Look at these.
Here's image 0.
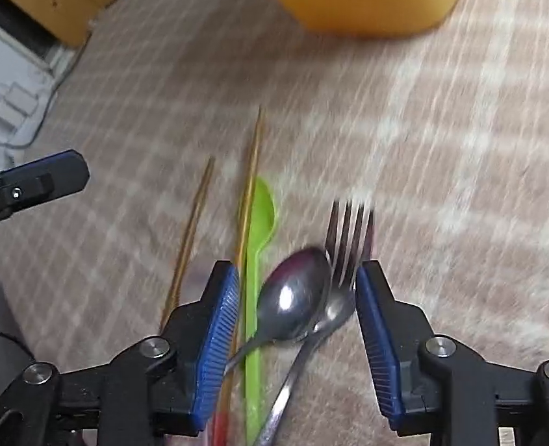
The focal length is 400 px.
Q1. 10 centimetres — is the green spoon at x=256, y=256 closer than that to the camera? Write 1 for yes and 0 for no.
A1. 0

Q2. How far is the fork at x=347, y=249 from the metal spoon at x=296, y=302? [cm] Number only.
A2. 3.6

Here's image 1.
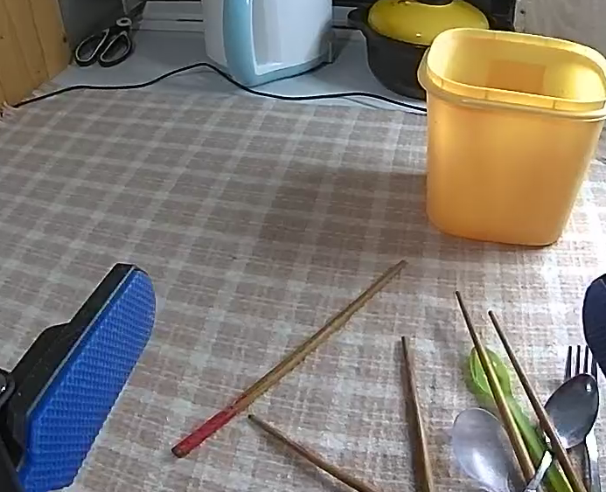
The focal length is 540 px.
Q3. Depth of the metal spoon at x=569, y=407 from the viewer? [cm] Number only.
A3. 29.3

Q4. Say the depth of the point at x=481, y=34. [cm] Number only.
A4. 39.3

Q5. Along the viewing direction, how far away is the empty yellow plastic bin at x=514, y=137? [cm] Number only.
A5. 33.5

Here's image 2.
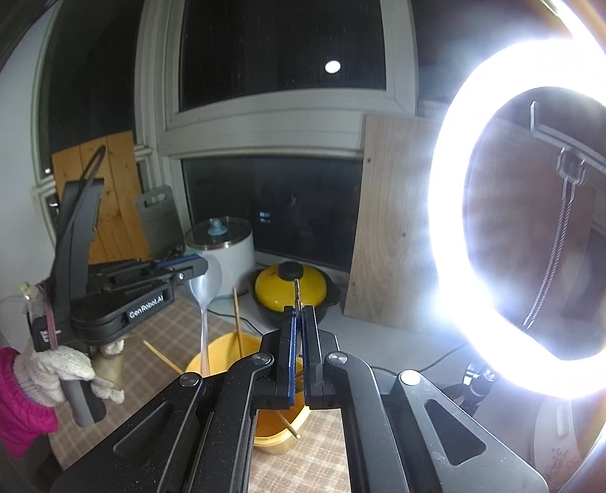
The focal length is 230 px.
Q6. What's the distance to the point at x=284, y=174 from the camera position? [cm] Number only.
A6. 55.2

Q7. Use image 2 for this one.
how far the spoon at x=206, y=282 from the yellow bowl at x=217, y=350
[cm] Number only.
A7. 9.7

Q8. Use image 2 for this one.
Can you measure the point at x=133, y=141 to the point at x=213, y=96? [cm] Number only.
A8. 32.2

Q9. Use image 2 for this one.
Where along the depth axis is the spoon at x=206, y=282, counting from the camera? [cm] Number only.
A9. 23.4

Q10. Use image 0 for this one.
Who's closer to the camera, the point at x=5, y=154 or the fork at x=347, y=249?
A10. fork at x=347, y=249

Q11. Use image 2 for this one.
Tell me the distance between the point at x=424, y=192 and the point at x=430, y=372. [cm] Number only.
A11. 33.0

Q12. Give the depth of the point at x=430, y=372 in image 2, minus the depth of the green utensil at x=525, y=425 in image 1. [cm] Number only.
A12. 4.9

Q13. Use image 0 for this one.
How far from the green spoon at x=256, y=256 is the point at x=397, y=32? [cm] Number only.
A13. 15.0

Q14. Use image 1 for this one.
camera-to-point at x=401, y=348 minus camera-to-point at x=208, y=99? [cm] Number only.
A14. -25.1

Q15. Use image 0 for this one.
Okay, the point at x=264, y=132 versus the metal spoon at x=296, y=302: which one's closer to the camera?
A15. metal spoon at x=296, y=302

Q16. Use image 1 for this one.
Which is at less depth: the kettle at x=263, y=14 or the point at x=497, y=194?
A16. point at x=497, y=194

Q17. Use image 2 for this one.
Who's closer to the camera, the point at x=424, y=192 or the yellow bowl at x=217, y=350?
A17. yellow bowl at x=217, y=350

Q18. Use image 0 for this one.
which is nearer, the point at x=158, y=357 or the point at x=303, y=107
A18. point at x=158, y=357

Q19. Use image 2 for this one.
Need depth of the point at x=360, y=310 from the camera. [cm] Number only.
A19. 47.6

